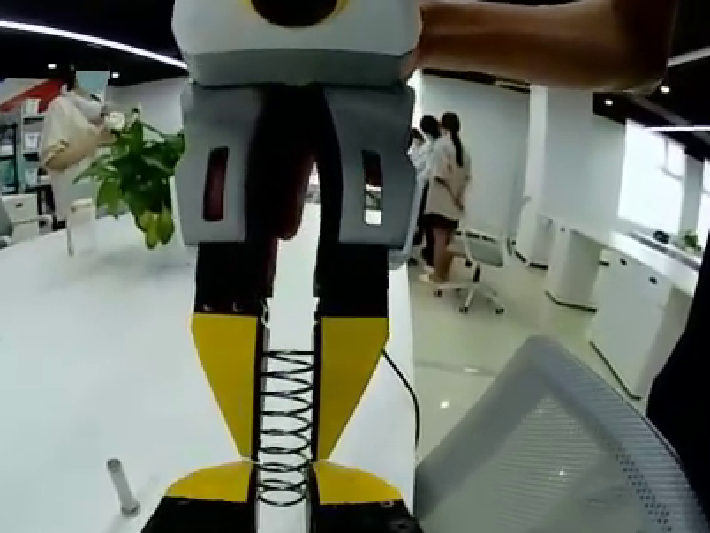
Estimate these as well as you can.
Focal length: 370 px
Question: Please tell me the depth of the surface at (580, 237) as seen from the camera. I need it in millimeters.
Answer: around 3001mm

Question: Estimate the true distance between the surface at (428, 27) and the surface at (126, 311). I need it in millimeters.
Answer: around 585mm

Question: Does the gap between the lens and the surface at (101, 373) exceed 200mm?
Answer: yes

Question: How far back from the lens is the surface at (126, 311), in millimeters?
Answer: around 531mm

Question: The surface at (560, 120) is it farther from camera than the surface at (377, 45)?
Answer: yes

Question: Tell me how far into the scene the surface at (603, 330) sits, measured from the camera. I need it in millimeters.
Answer: around 2323mm

Question: What's the distance to the surface at (428, 27) from the camera position, in millimeters?
Answer: around 204mm

